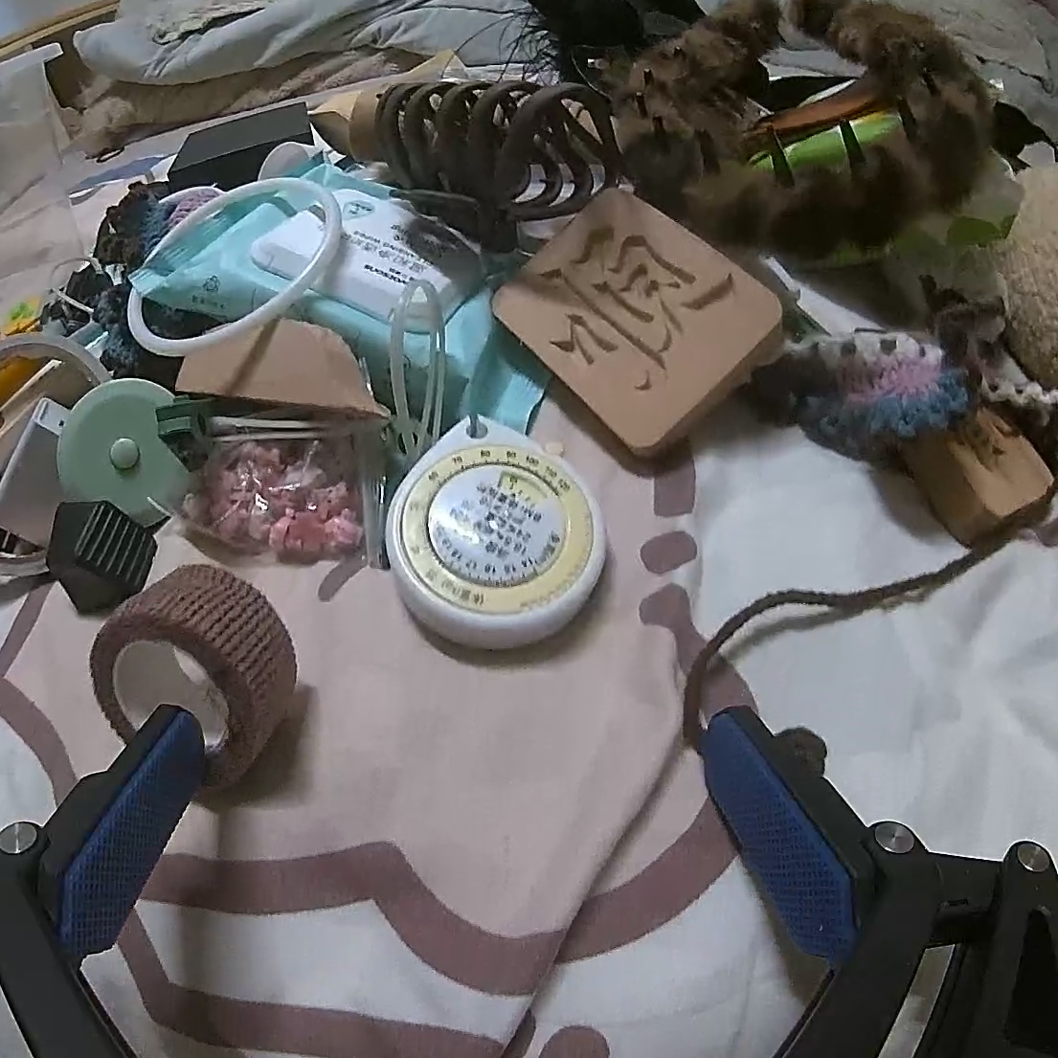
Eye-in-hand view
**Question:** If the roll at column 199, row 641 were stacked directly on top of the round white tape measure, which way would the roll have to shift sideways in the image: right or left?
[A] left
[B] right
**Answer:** [B] right

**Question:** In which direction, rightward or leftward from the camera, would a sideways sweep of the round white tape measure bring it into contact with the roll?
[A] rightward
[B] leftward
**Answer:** [B] leftward

